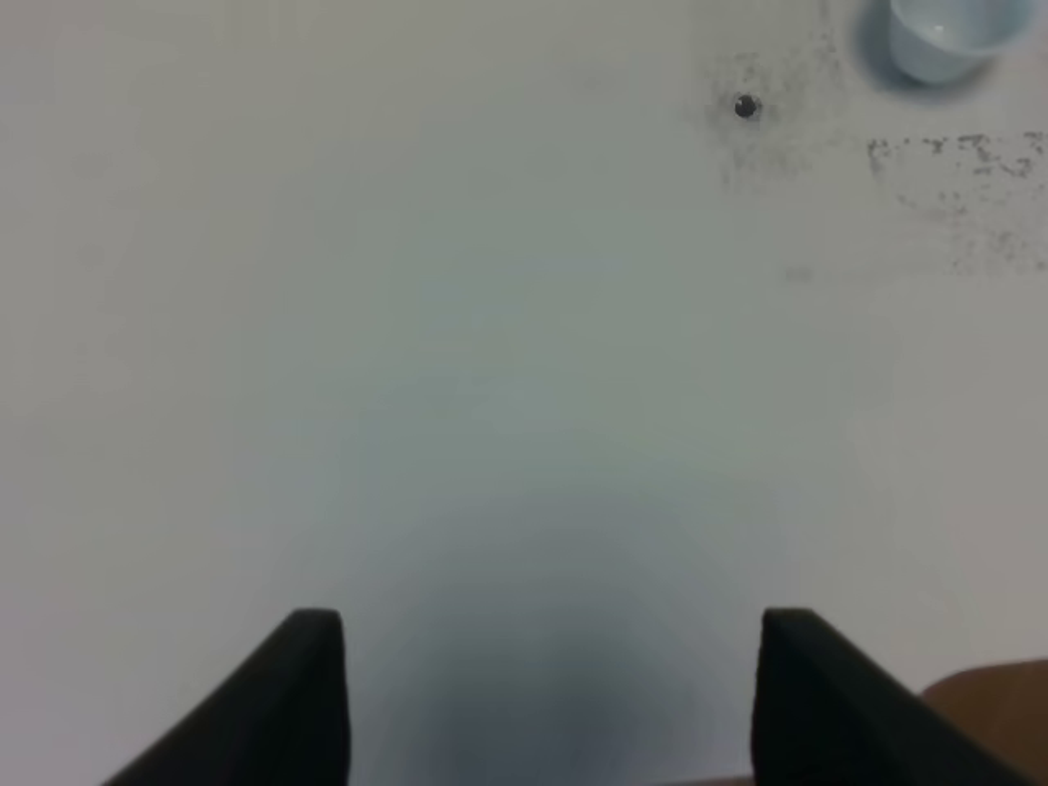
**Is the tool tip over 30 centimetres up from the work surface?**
No

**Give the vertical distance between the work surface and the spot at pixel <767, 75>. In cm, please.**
0.0 centimetres

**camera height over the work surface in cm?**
35.1 centimetres

